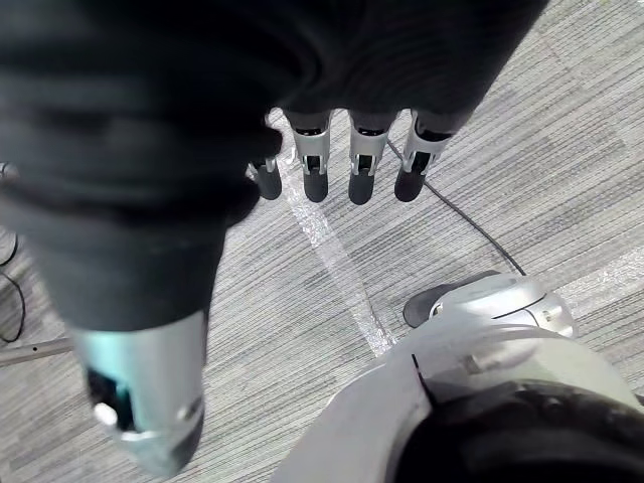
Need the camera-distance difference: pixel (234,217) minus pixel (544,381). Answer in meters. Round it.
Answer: -0.04 metres
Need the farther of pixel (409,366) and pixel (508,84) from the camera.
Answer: pixel (508,84)
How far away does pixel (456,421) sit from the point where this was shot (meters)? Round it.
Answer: 0.09 metres
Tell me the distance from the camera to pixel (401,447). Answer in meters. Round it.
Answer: 0.10 metres
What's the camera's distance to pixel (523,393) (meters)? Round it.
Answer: 0.10 metres
